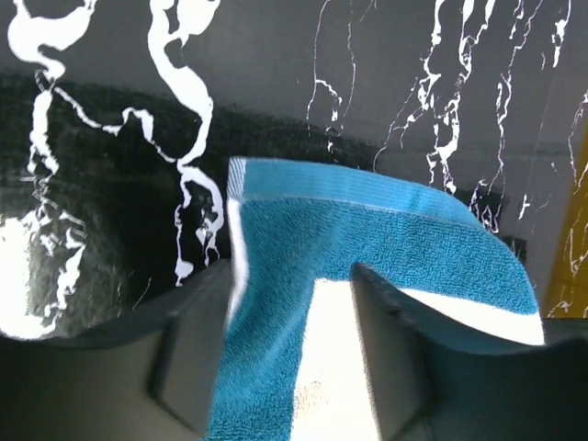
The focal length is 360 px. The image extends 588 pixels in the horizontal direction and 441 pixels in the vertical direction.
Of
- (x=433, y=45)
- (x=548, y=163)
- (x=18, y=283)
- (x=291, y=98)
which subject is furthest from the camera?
(x=548, y=163)

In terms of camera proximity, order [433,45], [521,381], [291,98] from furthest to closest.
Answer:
[433,45], [291,98], [521,381]

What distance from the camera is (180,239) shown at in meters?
0.14

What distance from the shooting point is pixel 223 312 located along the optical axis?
128 mm

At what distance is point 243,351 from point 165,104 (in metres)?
0.10

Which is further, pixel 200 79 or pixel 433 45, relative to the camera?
pixel 433 45

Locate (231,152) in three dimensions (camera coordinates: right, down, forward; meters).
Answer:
(-0.026, -0.029, 0.145)

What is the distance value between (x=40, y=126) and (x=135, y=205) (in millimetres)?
39

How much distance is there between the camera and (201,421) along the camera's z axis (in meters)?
0.10

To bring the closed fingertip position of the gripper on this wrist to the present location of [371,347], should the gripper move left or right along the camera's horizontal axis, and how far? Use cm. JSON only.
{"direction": "right", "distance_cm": 2.4}

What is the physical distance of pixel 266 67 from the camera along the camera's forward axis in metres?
0.14

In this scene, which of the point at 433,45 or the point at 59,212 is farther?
the point at 433,45

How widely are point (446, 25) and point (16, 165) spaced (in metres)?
0.20

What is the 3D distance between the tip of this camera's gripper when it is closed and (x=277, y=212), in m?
0.03

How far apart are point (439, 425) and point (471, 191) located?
0.17 m

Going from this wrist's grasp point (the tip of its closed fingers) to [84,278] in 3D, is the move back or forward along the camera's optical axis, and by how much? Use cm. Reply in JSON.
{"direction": "back", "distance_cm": 1.8}

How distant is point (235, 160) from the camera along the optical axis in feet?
0.48

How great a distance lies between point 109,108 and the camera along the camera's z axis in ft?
0.41

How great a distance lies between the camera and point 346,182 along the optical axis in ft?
0.52

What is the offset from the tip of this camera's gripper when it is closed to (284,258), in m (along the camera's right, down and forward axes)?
(-0.003, -0.005, 0.004)

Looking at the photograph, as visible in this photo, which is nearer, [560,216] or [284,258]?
[284,258]

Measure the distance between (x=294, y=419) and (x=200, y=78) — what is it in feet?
0.52

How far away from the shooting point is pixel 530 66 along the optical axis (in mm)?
208

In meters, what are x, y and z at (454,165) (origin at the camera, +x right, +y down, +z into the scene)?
(0.088, -0.032, 0.198)

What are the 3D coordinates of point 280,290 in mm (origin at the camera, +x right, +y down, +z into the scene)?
(-6, 29, 154)

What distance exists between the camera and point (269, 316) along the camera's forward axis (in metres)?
0.15

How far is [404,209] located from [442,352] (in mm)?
121
